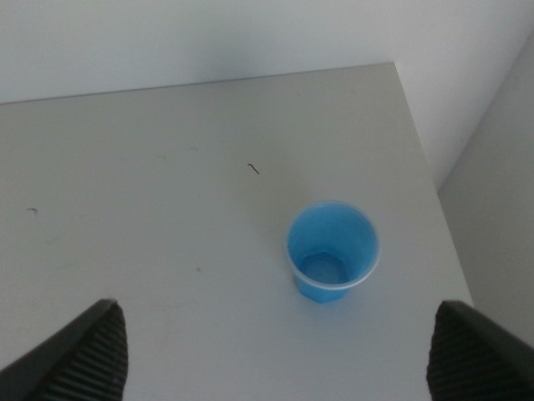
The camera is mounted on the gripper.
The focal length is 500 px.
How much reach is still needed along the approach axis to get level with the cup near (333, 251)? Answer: 299 millimeters
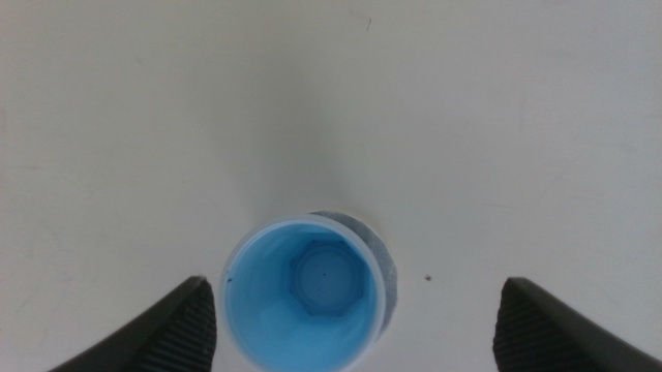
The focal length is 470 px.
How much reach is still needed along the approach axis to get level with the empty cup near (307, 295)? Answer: 137 millimeters
